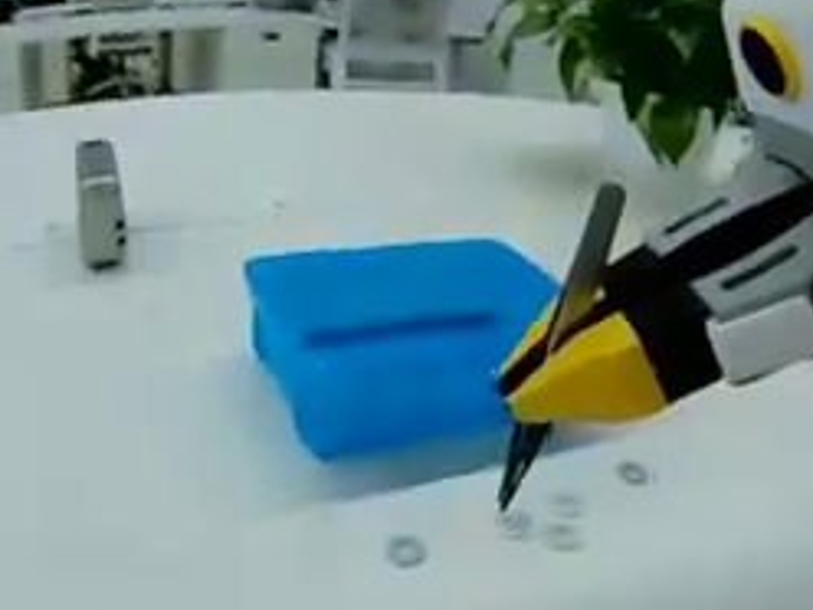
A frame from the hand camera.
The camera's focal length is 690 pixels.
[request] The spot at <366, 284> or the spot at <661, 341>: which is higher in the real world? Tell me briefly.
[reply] The spot at <661, 341> is higher.
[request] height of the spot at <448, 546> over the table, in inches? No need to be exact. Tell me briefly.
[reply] It's 0 inches up.
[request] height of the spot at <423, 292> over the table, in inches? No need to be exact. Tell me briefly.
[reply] Its height is 1 inch.
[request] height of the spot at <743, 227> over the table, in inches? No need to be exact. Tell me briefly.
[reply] Its height is 6 inches.
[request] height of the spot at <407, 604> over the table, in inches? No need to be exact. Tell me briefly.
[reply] Its height is 0 inches.
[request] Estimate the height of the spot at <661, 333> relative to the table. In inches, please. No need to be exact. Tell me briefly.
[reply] Its height is 5 inches.
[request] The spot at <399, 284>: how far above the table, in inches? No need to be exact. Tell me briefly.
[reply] Its height is 1 inch.
